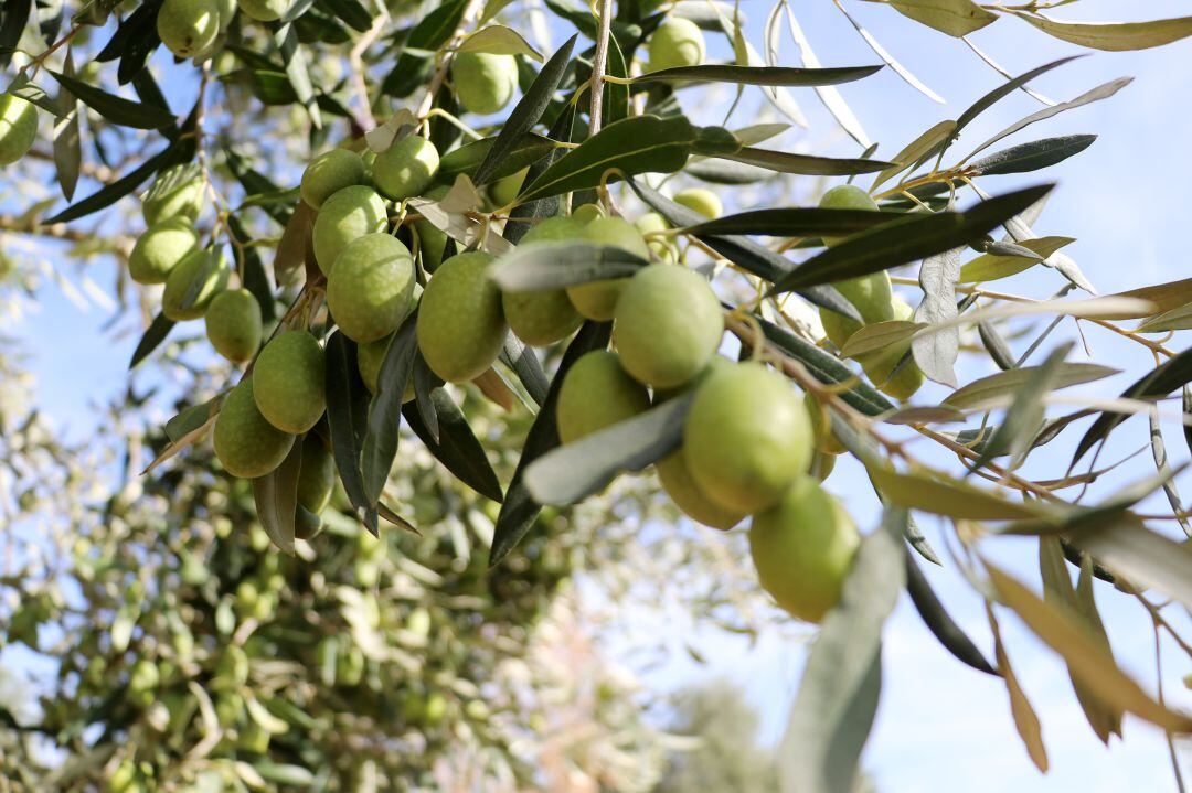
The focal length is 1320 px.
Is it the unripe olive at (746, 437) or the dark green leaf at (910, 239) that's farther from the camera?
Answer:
the dark green leaf
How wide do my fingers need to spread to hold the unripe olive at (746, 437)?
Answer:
approximately 1.9cm
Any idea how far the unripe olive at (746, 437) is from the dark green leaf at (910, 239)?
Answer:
approximately 5.6cm
